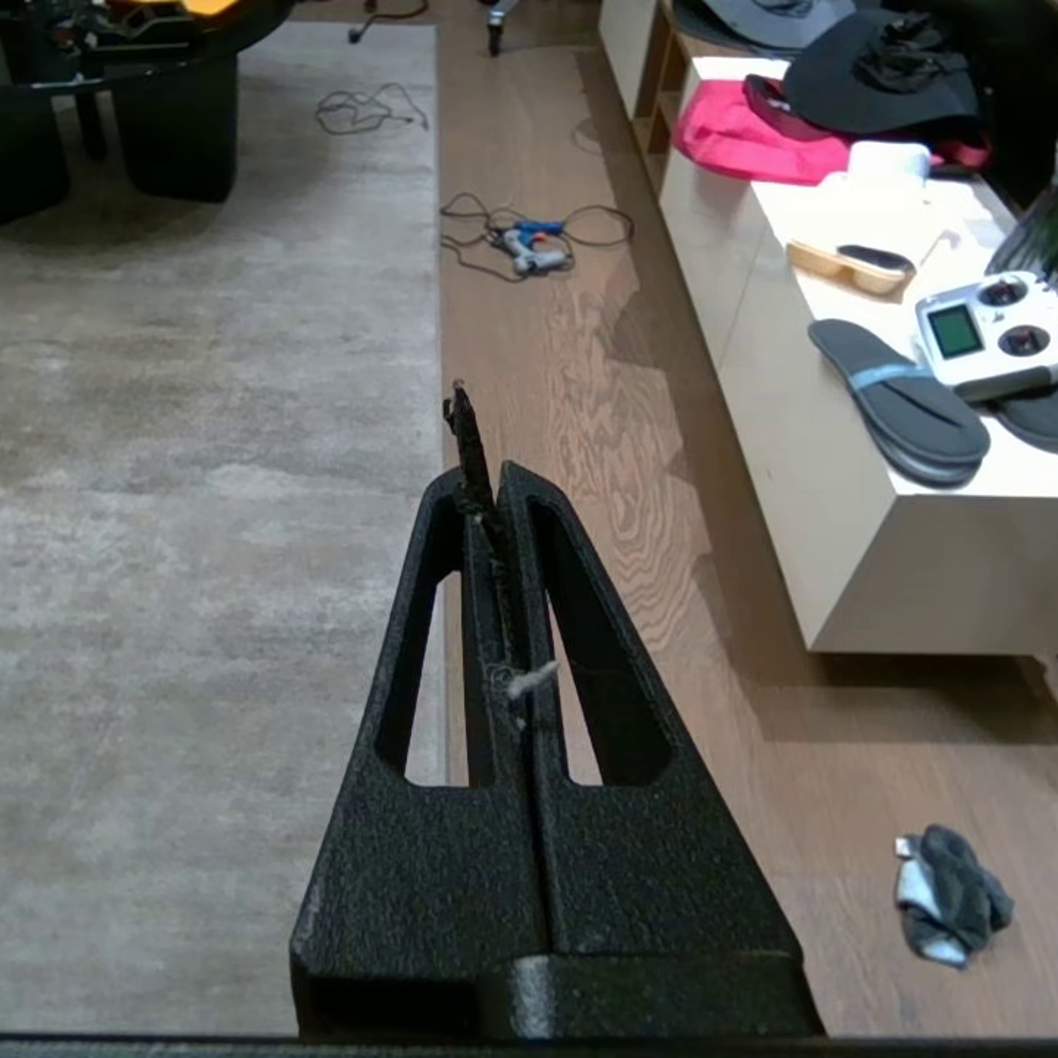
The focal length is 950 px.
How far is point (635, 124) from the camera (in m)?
2.323
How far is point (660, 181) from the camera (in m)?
2.178
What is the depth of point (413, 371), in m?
1.761
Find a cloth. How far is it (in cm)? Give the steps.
Position in the image: (951, 894)
Edges: (903, 925), (980, 864)
Span in pixels = √((980 - 903)² + (925 - 864)²) = 98 px
Physical span ≈ 11.3 cm
Distance = focal length × physical span / span in pixels = 950 × 11.3 / 98 = 109.5 cm
